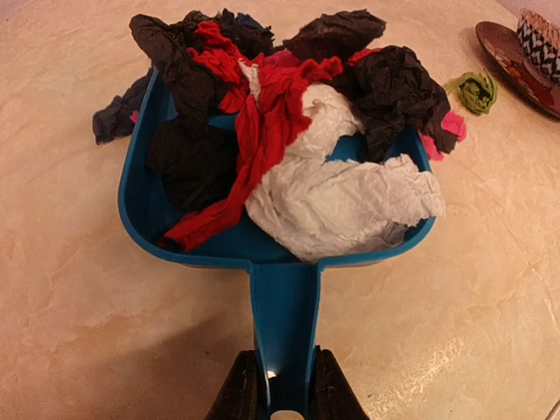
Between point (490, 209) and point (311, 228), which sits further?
point (490, 209)

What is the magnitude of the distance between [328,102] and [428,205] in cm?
5.1

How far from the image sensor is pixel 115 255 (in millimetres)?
142

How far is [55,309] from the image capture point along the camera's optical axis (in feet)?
0.413

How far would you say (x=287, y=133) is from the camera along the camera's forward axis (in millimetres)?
91

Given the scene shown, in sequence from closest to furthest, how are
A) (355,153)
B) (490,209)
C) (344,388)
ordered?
1. (344,388)
2. (355,153)
3. (490,209)

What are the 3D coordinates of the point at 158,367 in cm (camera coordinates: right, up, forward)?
(-5.5, -7.1, 12.1)

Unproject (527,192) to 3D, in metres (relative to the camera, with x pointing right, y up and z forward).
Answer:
(0.183, 0.013, 0.178)

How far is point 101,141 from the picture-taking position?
0.172 meters

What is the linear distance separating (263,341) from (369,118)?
88 millimetres

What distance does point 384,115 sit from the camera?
0.109m

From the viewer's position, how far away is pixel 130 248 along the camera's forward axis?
0.474 ft

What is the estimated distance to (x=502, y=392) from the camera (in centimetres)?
11.9

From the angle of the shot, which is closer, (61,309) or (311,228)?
(311,228)

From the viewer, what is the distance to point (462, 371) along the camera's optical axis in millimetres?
125

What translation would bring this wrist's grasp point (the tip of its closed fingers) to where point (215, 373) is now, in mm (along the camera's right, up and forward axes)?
(-30, -21, 28)

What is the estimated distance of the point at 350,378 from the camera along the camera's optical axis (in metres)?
0.124

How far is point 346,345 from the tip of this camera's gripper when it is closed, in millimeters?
48

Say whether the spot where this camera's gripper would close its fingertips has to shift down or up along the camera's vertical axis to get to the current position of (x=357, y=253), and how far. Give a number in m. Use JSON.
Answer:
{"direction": "up", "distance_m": 0.038}

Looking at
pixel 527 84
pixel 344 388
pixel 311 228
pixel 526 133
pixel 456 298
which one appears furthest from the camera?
pixel 527 84

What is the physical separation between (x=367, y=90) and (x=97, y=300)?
0.508 ft

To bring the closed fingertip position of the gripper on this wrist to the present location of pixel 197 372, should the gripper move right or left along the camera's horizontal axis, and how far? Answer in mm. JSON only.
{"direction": "left", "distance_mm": 38}

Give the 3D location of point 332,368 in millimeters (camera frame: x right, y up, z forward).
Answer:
(15, -44, 79)

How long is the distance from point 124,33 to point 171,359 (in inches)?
10.74

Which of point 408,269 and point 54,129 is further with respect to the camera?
point 54,129

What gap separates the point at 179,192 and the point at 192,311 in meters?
0.058

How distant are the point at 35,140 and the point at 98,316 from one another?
0.143 meters
